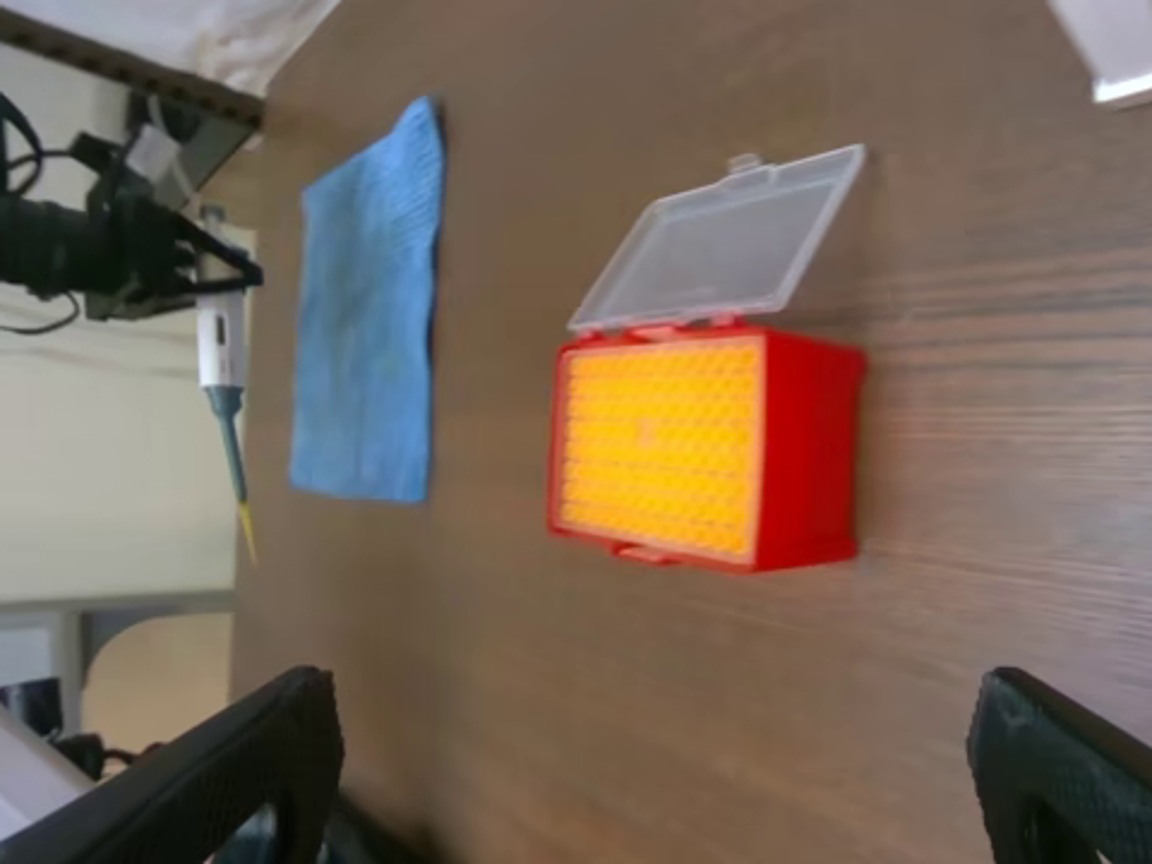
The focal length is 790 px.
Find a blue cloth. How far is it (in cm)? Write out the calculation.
Position in the image: (378, 202)
Edge pixels: (357, 498), (375, 144)
Span in the image = √((375 − 357)² + (498 − 144)²) = 354 px
Real span ≈ 30.3 cm
Distance = focal length × real span ÷ span in the image = 790 × 30.3 ÷ 354 = 67.6 cm
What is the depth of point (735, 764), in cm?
34.2
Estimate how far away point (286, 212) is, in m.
0.87
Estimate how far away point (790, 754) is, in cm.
32.0
